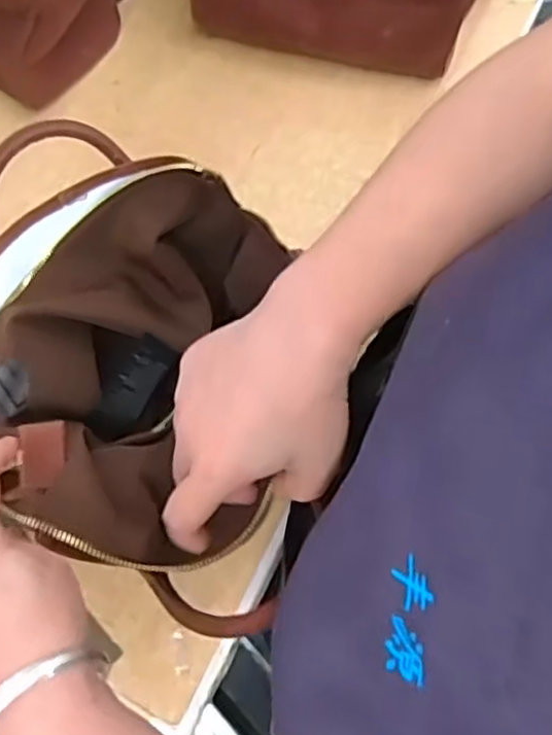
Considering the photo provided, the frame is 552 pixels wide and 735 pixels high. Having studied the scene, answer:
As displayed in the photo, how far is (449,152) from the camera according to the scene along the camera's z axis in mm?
318

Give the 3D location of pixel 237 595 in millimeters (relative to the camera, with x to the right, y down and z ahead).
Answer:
(-30, 168, 542)

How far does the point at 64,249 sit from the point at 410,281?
239 mm

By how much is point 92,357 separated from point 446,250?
8.60 inches

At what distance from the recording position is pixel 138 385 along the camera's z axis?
453 millimetres

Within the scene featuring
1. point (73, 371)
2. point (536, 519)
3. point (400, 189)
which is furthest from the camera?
point (73, 371)

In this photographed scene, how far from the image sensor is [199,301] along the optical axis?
1.577 ft

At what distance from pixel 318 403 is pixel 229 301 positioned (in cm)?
18.1

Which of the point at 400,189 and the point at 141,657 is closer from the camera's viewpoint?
the point at 400,189

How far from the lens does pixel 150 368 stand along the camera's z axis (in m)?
0.455

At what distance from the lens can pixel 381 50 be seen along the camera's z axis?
62.4 centimetres

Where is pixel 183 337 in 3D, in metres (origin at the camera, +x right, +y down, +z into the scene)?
(-0.062, -0.021, 0.470)

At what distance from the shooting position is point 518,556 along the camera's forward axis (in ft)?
0.667

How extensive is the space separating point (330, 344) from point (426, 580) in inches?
4.58

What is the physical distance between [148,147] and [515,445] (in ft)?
1.686

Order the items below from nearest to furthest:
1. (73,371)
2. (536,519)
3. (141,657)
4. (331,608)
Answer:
1. (536,519)
2. (331,608)
3. (73,371)
4. (141,657)

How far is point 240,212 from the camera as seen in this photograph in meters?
0.432

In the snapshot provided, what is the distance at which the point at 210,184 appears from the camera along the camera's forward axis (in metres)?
0.412

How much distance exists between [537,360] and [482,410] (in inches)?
0.83

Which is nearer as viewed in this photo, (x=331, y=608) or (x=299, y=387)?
(x=331, y=608)

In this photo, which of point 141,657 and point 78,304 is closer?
point 78,304

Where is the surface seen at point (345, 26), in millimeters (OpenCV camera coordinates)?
(58, -292, 605)

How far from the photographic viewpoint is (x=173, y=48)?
66.2cm
